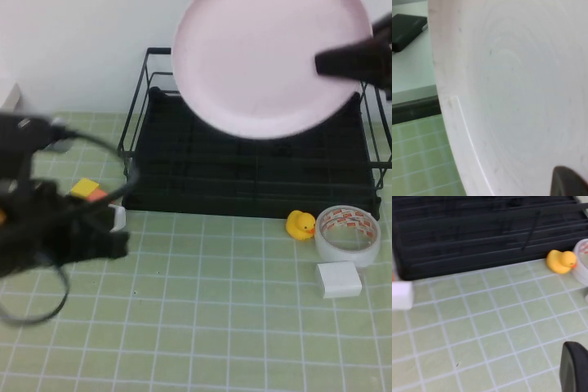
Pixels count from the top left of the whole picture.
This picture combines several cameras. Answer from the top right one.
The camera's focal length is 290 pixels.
<question>i need the depth for pixel column 406, row 133
Tell me briefly.</question>
<answer>Pixel column 406, row 133 is at a depth of 24 inches.</answer>
<question>i need the depth for pixel column 408, row 139
Tell me briefly.</question>
<answer>Pixel column 408, row 139 is at a depth of 23 inches.</answer>
<question>i need the depth for pixel column 575, row 192
Tell me briefly.</question>
<answer>Pixel column 575, row 192 is at a depth of 4 inches.</answer>
